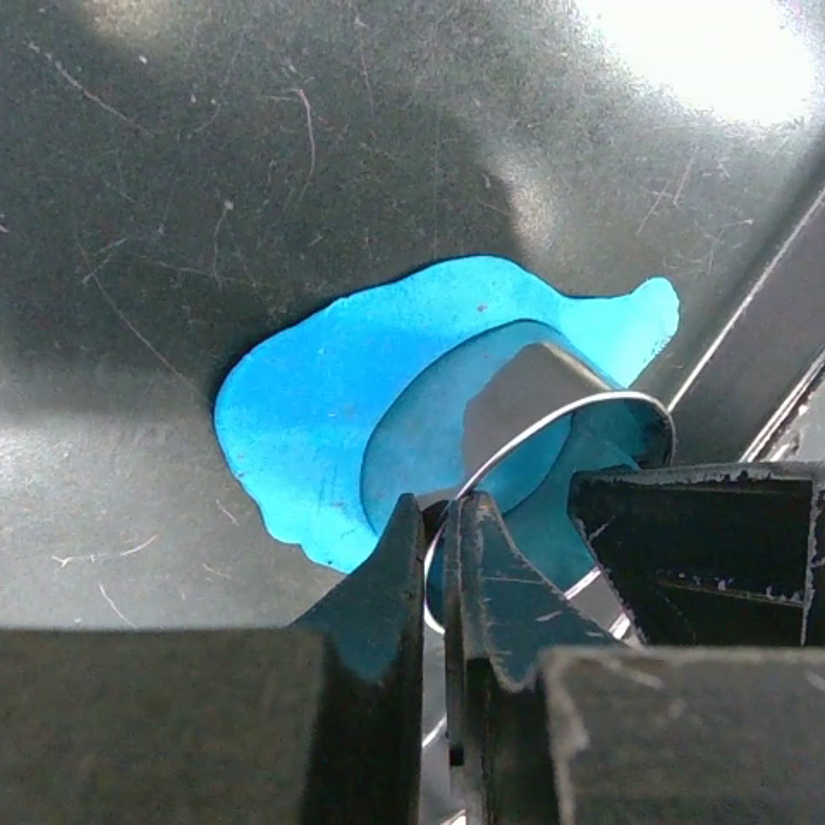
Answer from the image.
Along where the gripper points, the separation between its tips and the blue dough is 20 mm.
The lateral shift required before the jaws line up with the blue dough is 28 mm to the left.
